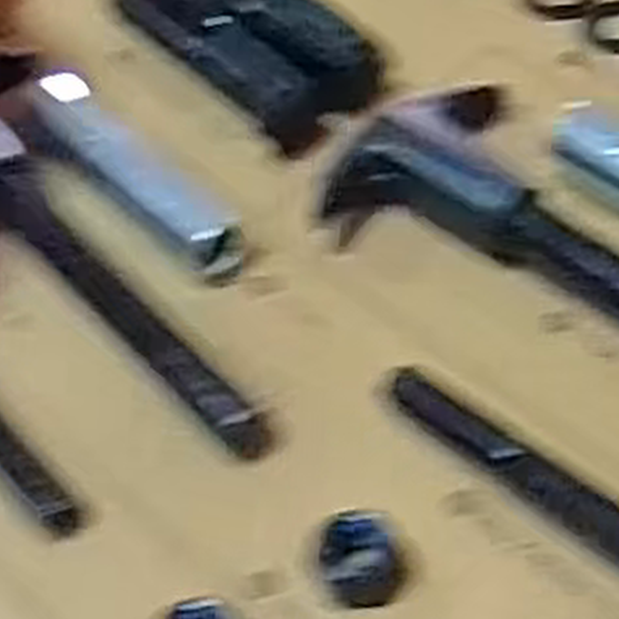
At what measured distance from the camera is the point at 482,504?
239 mm

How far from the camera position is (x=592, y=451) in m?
0.242

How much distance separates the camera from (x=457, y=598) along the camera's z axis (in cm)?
22.7

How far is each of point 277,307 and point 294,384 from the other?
0.022 meters

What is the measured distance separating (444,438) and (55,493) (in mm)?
76

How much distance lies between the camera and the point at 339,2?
333 mm

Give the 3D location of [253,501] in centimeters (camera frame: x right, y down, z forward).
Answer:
(-1.1, 3.7, 24.5)

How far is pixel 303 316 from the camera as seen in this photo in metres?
0.274

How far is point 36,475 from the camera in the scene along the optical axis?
0.815ft

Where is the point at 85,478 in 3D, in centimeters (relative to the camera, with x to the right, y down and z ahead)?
(-4.5, 3.4, 25.2)

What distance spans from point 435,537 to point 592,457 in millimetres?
33

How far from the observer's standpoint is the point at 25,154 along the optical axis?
0.295 metres

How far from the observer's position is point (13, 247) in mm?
286

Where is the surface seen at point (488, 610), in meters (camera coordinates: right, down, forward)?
(0.031, 0.053, 0.224)

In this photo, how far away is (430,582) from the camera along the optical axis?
0.755 ft

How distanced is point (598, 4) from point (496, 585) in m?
0.167
